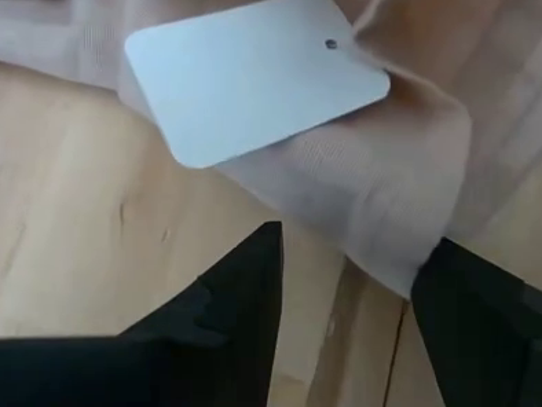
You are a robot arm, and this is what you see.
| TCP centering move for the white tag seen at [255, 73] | Left 2.1 centimetres, up 4.0 centimetres. |
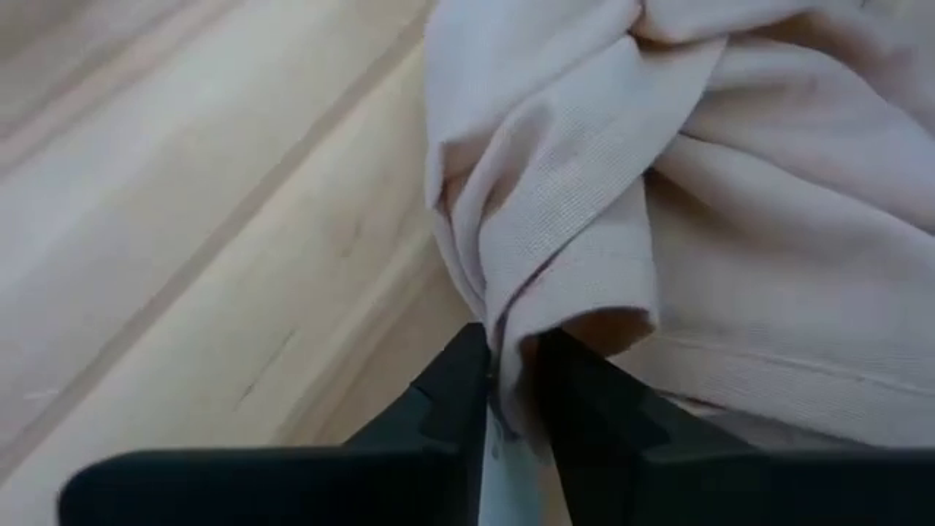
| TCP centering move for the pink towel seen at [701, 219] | Right 5.6 centimetres, up 2.1 centimetres. |
